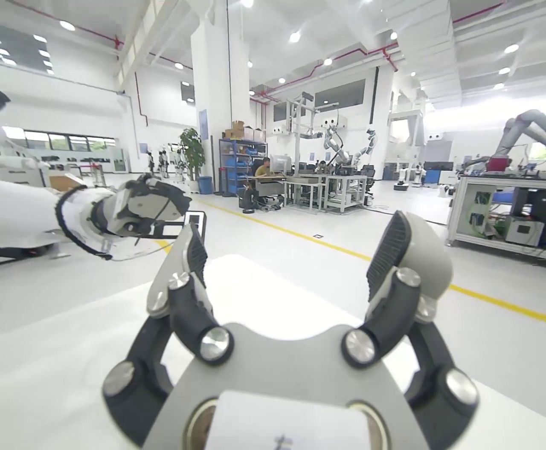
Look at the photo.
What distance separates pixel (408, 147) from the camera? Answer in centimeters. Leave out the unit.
590
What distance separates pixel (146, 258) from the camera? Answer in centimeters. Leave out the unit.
201
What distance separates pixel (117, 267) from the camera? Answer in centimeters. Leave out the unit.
182
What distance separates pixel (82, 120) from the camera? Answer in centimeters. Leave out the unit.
553
